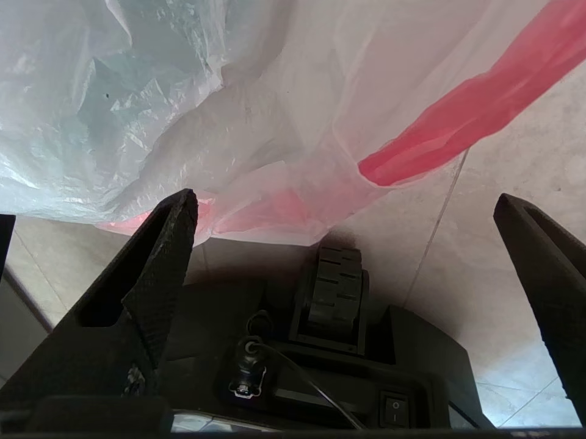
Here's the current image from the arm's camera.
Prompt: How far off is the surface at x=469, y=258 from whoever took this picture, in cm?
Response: About 51.7 centimetres from the camera.

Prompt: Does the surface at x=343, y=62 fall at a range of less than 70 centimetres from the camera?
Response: yes

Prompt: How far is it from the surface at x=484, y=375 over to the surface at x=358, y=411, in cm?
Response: Estimated: 43.2 centimetres.

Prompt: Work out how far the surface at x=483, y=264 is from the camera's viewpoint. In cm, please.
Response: The surface at x=483, y=264 sits about 51.9 centimetres away.

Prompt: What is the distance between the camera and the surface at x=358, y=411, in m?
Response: About 0.367 metres from the camera.

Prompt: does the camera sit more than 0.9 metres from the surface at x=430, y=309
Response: no

